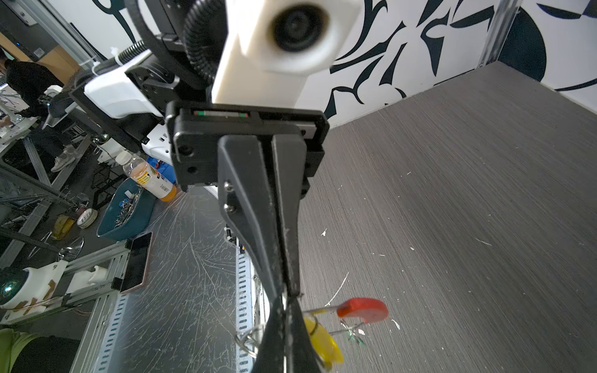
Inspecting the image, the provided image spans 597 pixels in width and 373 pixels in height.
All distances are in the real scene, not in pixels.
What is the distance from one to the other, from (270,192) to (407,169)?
1.662 ft

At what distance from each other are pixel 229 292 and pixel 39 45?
0.67 meters

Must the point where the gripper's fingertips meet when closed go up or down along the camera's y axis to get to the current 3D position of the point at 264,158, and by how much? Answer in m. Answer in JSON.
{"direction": "up", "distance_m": 0.067}

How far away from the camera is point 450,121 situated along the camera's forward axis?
54.3 centimetres

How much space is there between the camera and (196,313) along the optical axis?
0.48m

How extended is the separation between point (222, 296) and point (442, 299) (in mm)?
437

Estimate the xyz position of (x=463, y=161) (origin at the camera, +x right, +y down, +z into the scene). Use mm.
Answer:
(407, -58, 474)

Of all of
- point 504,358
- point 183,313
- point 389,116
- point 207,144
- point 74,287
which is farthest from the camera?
point 74,287

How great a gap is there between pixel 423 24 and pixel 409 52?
6.5 cm

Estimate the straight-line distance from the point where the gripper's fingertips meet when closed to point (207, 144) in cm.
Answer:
8.8

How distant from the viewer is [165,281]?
56.1 centimetres

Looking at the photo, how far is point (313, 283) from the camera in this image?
439mm

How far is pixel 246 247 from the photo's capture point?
132 millimetres

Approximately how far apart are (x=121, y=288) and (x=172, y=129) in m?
0.68

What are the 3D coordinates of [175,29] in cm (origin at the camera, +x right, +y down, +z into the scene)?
(-7.6, -10.4, 14.6)

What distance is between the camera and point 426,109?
59.3 centimetres

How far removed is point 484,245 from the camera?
0.38m

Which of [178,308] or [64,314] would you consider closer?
[178,308]

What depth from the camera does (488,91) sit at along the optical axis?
0.56 m

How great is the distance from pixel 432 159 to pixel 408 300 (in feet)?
1.03

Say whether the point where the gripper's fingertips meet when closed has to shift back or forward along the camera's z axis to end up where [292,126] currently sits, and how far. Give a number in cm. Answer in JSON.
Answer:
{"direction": "forward", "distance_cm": 3.8}

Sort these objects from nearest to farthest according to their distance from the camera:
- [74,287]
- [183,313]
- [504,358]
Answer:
1. [504,358]
2. [183,313]
3. [74,287]

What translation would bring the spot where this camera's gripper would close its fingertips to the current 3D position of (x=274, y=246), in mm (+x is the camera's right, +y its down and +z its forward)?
(-4, -24, 7)

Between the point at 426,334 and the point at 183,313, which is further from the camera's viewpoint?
the point at 183,313

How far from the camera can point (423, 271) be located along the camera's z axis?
0.39 metres

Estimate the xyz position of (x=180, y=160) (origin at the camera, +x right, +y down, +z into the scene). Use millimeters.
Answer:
(-64, -16, 128)

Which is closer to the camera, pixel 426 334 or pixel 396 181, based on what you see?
pixel 426 334
